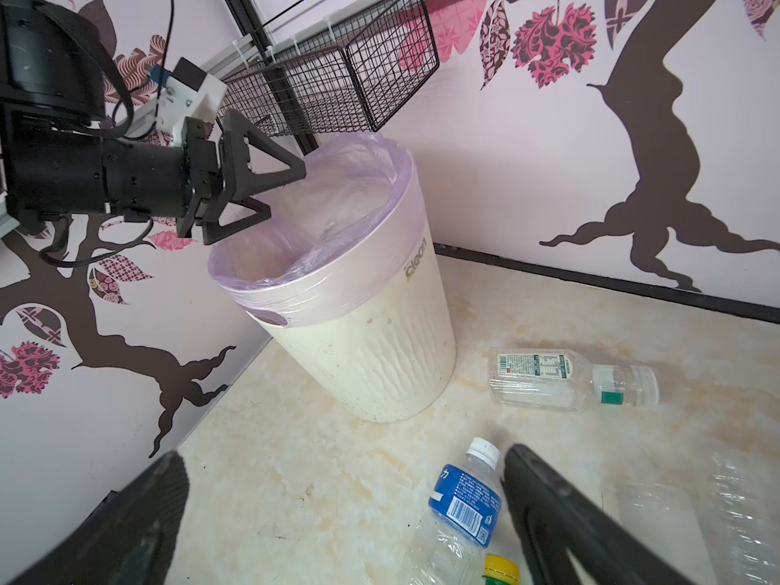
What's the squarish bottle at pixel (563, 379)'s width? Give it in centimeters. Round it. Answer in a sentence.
The true width of the squarish bottle at pixel (563, 379) is 7 cm.
